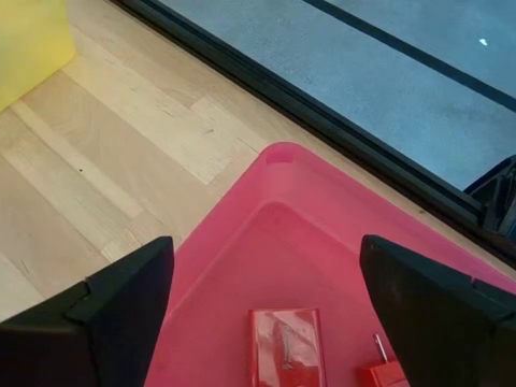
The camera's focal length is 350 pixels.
Query: Determine if the red plug block located at 287,358 is positioned left of the end effector. Write 1 for yes and 0 for no.
Result: 0
Query: How should I move — left/right, up/down — so the gripper aims at the metal prong?
Result: right 8.4 cm; down 12.3 cm
Query: Give me the depth of the red tray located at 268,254.
Result: 26.4 cm
Query: What's the forward offset of the red plug block located at 287,358 from the fingertips along the tool axis?
Result: 6.3 cm
